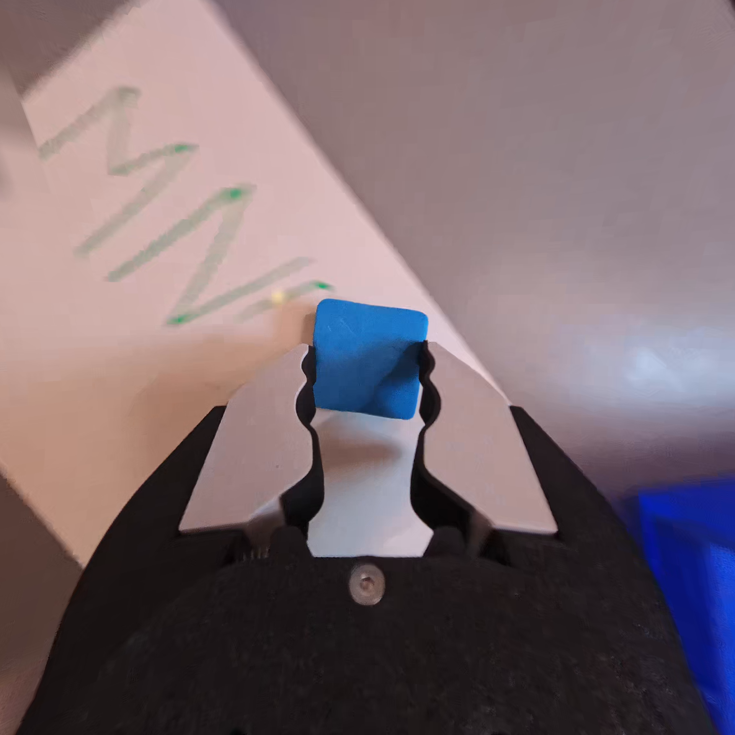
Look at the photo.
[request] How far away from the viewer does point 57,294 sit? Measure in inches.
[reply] 6.2
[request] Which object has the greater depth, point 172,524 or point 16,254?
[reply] point 16,254
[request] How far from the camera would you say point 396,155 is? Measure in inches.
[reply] 6.0
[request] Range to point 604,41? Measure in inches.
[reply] 5.9
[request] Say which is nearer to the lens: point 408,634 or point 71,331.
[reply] point 408,634
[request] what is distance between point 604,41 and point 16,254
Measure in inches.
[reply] 12.2
